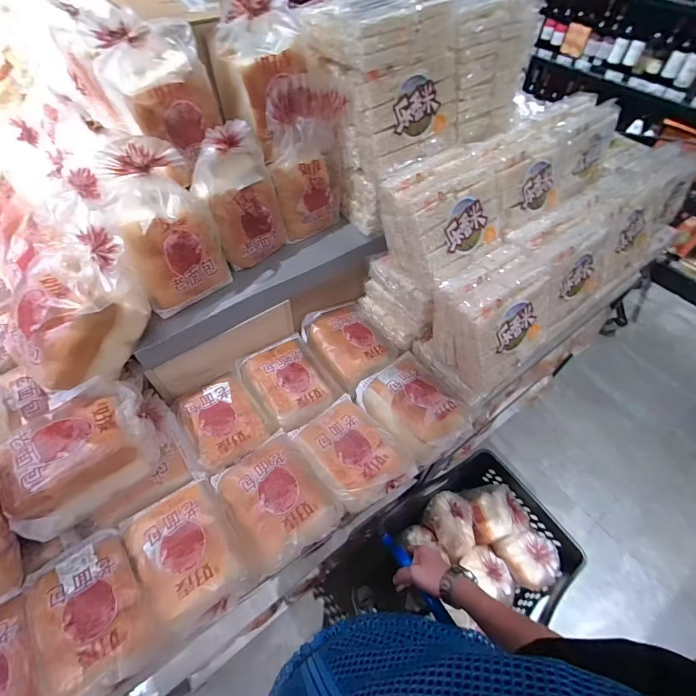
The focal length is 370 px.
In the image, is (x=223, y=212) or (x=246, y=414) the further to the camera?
(x=246, y=414)

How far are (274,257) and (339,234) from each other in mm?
153

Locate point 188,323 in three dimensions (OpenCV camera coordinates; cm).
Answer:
(-28.6, -4.4, 65.9)

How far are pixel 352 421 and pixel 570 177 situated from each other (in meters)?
0.744

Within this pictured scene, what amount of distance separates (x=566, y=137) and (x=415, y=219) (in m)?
0.434

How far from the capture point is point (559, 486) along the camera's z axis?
154.6cm

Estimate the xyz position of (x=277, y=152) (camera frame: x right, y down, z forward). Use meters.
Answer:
(-0.127, -0.351, 0.659)

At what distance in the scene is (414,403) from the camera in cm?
70.3

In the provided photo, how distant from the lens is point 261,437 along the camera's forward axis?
0.676 m

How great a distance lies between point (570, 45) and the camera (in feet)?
6.835

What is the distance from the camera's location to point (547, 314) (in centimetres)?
72.9

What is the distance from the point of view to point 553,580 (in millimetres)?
961

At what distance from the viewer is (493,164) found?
705 mm

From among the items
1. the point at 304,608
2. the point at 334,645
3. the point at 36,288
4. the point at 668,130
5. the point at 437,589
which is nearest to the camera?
the point at 334,645

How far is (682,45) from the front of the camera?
168.1 cm

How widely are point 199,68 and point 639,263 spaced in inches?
41.47

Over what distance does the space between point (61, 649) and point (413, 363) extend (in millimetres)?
697

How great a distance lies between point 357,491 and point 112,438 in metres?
0.386

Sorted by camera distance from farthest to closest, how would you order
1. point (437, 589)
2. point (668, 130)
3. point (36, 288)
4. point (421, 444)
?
point (668, 130)
point (421, 444)
point (437, 589)
point (36, 288)

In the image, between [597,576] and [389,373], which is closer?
[389,373]

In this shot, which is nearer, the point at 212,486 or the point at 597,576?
the point at 212,486

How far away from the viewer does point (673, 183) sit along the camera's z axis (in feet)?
2.824

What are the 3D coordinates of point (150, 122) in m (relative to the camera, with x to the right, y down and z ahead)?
(-0.291, -0.333, 0.542)
